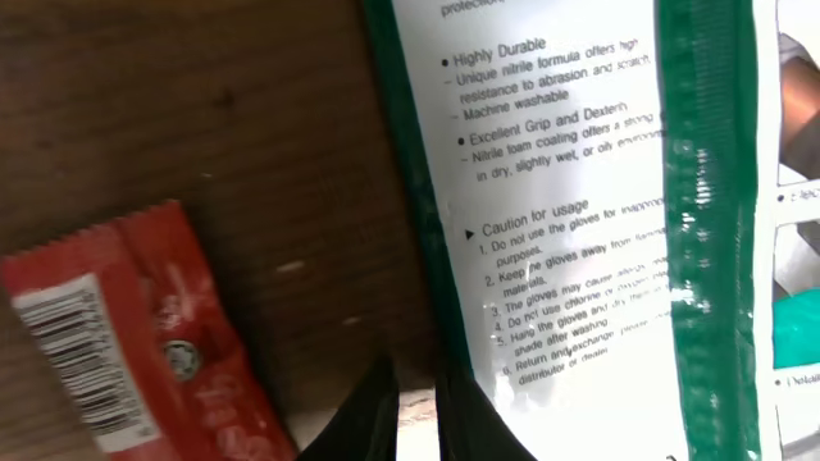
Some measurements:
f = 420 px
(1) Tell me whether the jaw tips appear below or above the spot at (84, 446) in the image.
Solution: above
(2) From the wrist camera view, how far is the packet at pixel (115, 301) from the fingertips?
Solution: 0.061 m
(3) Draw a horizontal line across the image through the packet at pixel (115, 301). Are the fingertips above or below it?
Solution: below
